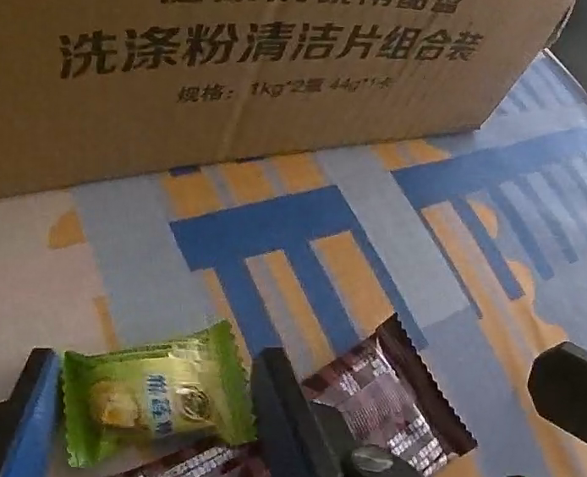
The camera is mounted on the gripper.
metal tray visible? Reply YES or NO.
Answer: NO
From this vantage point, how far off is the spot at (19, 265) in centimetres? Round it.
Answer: 13 centimeters
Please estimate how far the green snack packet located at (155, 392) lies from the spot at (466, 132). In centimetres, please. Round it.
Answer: 18 centimeters
